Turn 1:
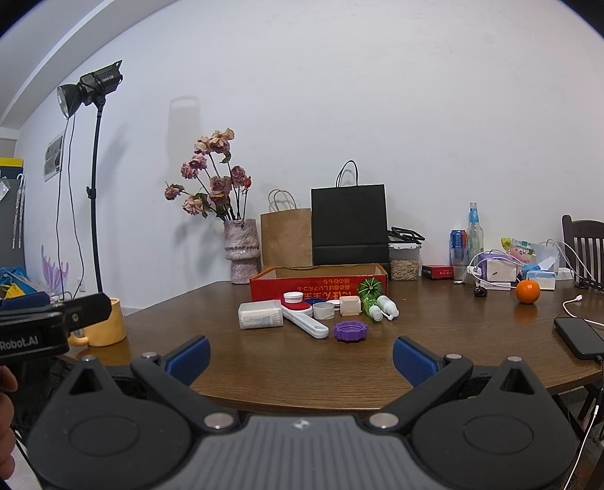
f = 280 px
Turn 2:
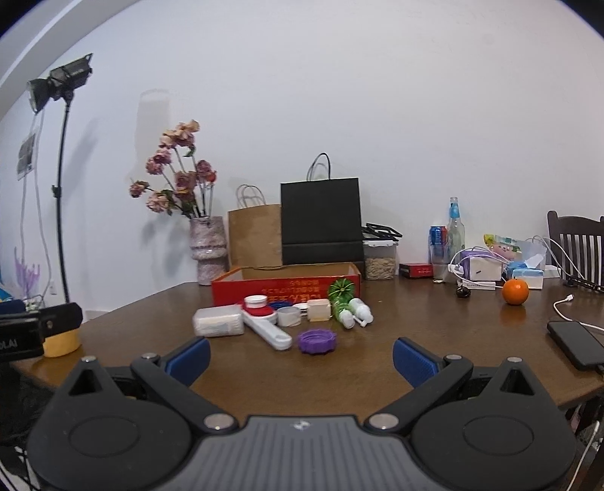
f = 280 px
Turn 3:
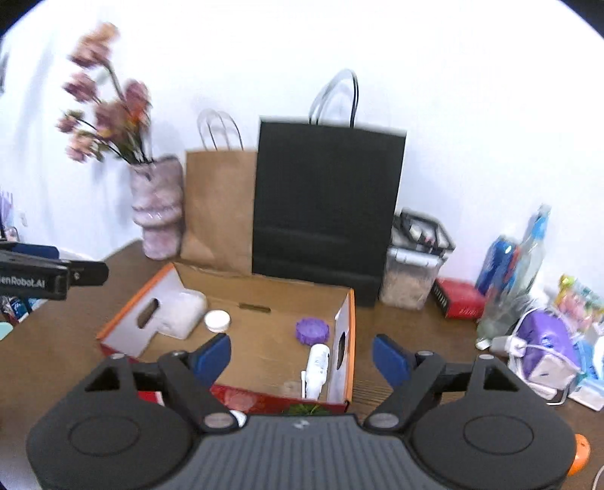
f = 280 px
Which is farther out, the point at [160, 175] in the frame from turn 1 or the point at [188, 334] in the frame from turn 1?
point at [160, 175] in the frame from turn 1
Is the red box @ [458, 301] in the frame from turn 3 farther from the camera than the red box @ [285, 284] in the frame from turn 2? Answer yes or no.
No.
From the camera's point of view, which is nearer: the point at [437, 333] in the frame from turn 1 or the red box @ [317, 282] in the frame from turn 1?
point at [437, 333] in the frame from turn 1
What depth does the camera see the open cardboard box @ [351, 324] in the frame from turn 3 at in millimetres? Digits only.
372
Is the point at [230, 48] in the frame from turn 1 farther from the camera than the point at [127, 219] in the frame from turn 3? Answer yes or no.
Yes.
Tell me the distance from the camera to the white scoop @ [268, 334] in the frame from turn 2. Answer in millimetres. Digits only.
417
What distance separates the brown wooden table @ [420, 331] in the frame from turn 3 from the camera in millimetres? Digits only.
469
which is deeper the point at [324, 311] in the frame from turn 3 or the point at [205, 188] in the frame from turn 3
point at [205, 188] in the frame from turn 3
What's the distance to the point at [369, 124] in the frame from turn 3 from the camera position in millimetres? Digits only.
477
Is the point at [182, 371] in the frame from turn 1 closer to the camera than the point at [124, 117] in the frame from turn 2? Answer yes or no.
Yes.
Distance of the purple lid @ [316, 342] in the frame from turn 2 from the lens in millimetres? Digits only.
371
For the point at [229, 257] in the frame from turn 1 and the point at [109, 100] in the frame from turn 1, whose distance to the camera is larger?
point at [109, 100] in the frame from turn 1
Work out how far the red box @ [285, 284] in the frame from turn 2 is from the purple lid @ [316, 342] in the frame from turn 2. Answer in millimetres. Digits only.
230
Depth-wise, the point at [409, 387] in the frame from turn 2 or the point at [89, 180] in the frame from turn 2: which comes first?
point at [409, 387] in the frame from turn 2
